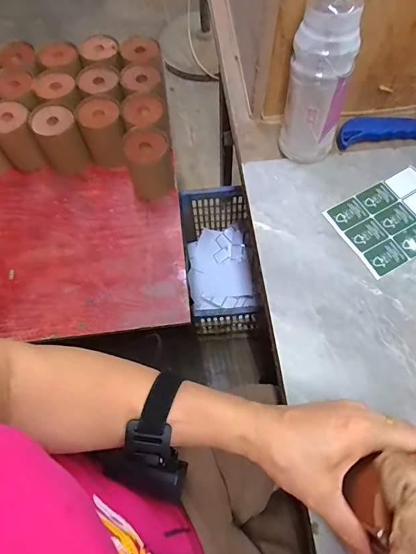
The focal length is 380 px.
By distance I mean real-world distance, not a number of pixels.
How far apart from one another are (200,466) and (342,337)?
20.8 centimetres

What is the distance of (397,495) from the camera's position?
8.95 inches

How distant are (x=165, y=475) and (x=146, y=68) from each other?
2.484ft

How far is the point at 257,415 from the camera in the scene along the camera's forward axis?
0.30 m

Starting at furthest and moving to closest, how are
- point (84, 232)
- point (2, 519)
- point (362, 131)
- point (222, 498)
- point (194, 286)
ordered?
1. point (194, 286)
2. point (84, 232)
3. point (362, 131)
4. point (222, 498)
5. point (2, 519)

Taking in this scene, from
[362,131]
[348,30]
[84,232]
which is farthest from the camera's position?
[84,232]

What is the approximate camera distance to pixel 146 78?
30.76 inches

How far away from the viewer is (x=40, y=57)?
0.82 metres

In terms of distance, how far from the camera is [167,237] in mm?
748

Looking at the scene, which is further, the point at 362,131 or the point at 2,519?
the point at 362,131

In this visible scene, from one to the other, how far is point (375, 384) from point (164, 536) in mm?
241

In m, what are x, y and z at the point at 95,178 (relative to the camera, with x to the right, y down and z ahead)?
(-0.236, -0.208, 0.799)

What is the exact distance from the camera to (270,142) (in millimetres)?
507

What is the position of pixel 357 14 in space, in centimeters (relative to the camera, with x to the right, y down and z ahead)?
(14.0, -24.6, 35.4)

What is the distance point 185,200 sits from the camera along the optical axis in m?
1.00

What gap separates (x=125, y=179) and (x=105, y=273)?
21.5cm

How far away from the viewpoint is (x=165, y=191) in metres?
0.78

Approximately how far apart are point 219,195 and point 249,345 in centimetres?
42.5

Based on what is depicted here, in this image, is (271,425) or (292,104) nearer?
(271,425)

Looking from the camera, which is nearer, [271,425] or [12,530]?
[12,530]

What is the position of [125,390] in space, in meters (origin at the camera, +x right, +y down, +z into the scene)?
(-0.065, 0.090, 0.296)

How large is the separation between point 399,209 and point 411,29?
198mm

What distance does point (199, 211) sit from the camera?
1.09 m
